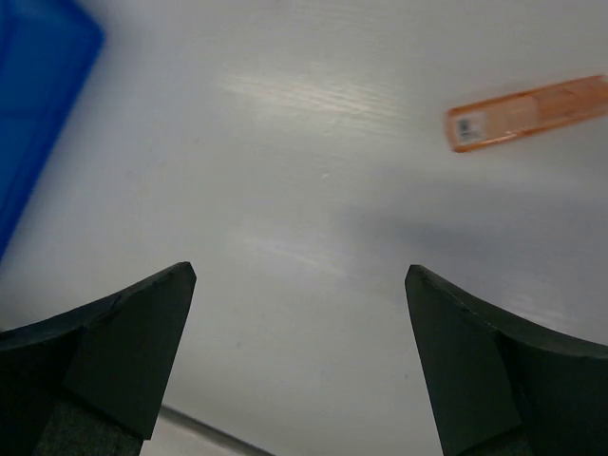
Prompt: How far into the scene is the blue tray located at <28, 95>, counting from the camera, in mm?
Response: about 281 mm

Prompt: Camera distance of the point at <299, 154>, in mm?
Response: about 267 mm

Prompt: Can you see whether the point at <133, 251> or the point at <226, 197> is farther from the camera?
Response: the point at <133, 251>

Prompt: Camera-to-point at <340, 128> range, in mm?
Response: about 252 mm

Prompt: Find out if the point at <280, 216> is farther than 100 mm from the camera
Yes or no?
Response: yes

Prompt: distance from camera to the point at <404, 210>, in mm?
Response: about 252 mm

